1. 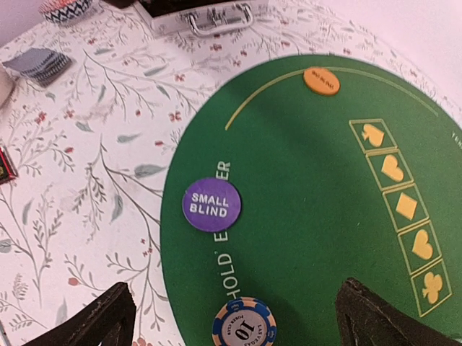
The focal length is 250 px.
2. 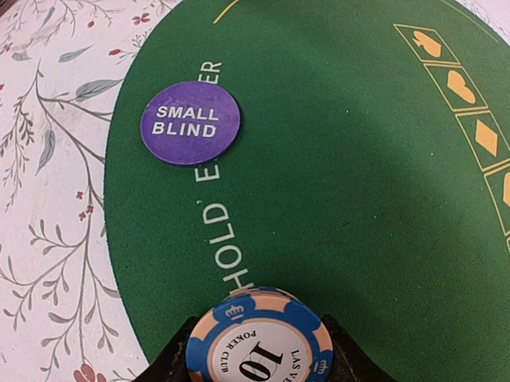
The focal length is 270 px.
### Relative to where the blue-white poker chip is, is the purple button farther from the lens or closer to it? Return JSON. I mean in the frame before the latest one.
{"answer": "farther"}

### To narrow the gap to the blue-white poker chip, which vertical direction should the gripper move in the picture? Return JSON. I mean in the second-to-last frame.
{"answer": "down"}

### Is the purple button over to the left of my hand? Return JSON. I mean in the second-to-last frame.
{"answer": true}

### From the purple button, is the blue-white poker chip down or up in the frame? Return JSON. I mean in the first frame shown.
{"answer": "down"}

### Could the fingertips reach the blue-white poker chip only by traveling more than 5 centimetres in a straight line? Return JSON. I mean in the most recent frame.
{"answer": false}

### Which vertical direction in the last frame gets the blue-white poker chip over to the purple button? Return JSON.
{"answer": "up"}

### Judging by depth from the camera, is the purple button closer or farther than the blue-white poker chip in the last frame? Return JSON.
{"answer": "farther"}

